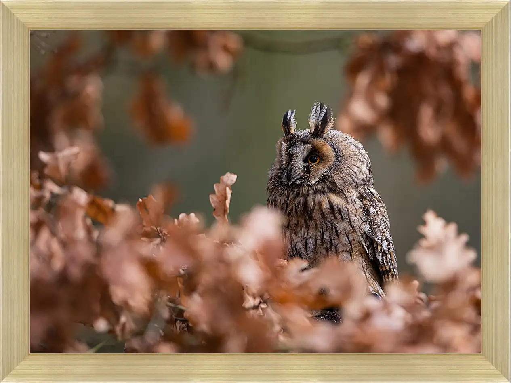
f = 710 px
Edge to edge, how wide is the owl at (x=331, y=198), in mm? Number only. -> 131
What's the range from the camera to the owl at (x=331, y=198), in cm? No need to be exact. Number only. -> 93
